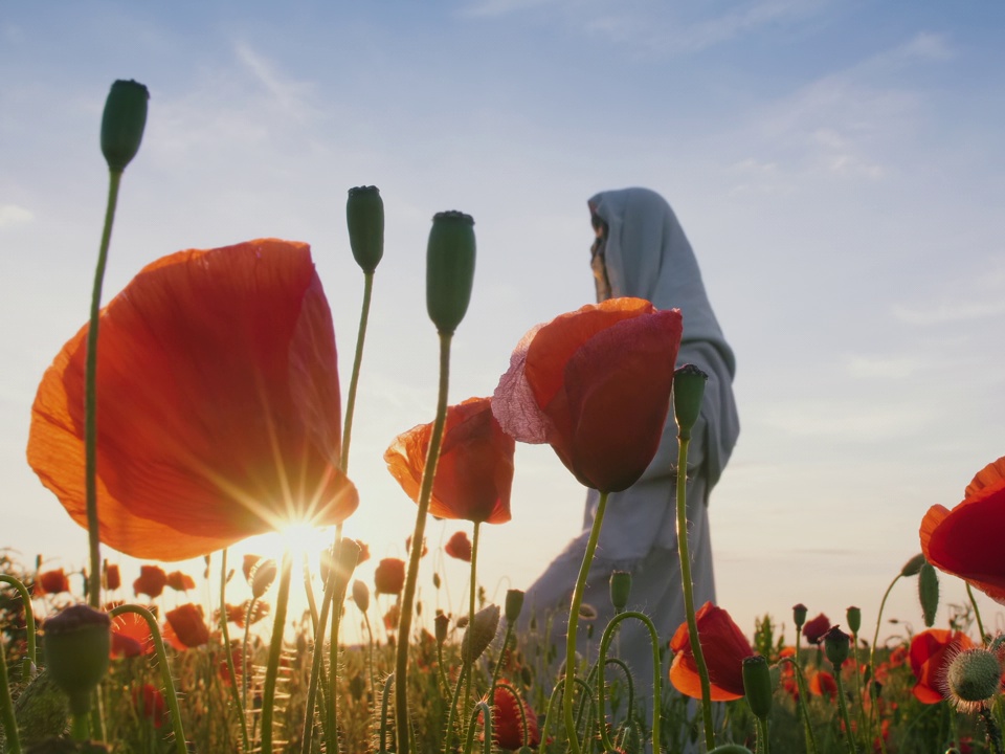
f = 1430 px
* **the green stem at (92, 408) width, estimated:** 0.2 centimetres
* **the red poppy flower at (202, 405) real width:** 6.0 centimetres
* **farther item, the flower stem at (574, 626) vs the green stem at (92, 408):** the flower stem
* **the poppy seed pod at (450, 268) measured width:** 0.7 centimetres
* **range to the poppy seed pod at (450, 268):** 23.4 centimetres
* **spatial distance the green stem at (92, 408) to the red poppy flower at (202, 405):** 4.3 centimetres
